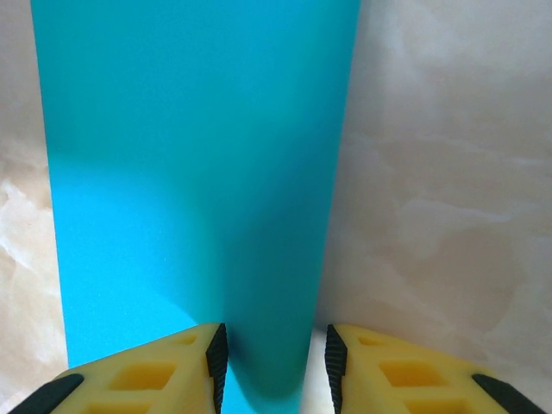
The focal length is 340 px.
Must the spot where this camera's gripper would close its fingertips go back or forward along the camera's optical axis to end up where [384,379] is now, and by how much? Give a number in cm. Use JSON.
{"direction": "back", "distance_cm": 3.1}

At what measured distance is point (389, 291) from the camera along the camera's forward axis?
0.084 metres

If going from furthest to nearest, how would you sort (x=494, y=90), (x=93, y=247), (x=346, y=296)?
(x=93, y=247), (x=346, y=296), (x=494, y=90)

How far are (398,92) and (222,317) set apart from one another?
3.00 inches

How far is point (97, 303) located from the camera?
118mm

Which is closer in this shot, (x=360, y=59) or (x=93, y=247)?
(x=360, y=59)

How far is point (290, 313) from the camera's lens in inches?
3.65

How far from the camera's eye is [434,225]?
7.7 centimetres

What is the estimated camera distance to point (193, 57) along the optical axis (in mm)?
84

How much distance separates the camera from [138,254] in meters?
0.106

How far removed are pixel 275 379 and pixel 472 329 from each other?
0.055 m

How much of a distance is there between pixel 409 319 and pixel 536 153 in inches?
1.83

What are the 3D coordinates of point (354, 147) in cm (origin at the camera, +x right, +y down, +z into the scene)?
(1.8, -1.4, 7.8)

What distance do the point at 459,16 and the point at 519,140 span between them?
1.07 inches

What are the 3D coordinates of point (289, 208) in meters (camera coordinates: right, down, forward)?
(0.003, -0.001, 0.086)

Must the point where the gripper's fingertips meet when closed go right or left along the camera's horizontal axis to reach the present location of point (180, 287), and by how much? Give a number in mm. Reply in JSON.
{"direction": "left", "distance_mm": 30}

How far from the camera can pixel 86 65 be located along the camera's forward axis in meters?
0.094

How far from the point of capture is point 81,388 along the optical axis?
60 millimetres

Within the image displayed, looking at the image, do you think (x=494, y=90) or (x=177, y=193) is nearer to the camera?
(x=494, y=90)

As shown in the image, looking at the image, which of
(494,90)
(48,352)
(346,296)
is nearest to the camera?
(494,90)

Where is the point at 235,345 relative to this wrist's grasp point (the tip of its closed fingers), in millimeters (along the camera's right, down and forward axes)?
(-13, 5, 8)

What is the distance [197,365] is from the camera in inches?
2.77

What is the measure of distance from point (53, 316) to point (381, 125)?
13.5 centimetres

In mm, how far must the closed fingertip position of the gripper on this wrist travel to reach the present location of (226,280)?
22

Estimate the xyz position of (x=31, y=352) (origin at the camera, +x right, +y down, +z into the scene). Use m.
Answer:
(-0.102, 0.059, 0.139)

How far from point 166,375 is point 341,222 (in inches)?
2.04
